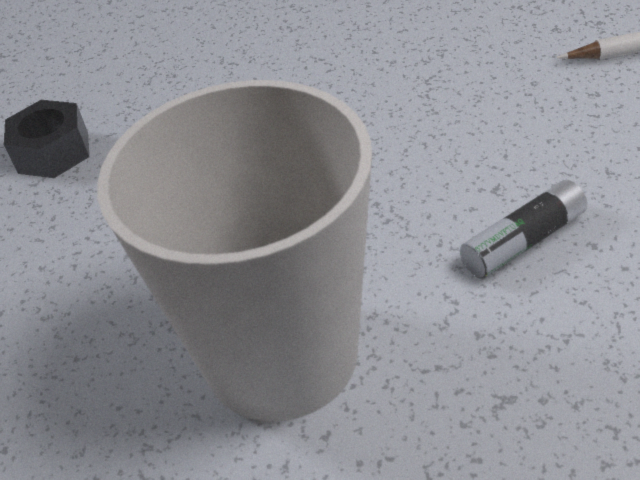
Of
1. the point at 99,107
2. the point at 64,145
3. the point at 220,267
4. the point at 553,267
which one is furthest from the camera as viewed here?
the point at 99,107

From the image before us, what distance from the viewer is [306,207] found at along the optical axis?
0.278 meters

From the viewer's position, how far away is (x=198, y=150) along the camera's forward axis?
0.867ft

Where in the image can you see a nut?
[50,148]

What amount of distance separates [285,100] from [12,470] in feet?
0.478

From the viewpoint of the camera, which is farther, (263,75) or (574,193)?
(263,75)

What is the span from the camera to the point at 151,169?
0.254m

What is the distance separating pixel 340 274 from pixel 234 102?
66 mm

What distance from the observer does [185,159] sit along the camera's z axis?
0.263 meters

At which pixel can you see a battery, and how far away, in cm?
(523, 228), 30.4 cm

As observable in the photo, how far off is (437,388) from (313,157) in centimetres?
8.4

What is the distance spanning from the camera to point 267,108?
0.850 feet

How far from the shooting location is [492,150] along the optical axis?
35.5 centimetres

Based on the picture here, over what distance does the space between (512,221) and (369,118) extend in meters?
0.099

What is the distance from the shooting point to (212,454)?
269 mm

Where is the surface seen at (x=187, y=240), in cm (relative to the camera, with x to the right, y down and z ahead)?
(-4.2, 0.0, 27.5)

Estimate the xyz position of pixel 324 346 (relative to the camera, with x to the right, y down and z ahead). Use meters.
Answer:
(0.001, 0.031, 0.250)

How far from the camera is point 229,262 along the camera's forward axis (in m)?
0.206

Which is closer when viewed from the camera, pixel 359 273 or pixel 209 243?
pixel 359 273
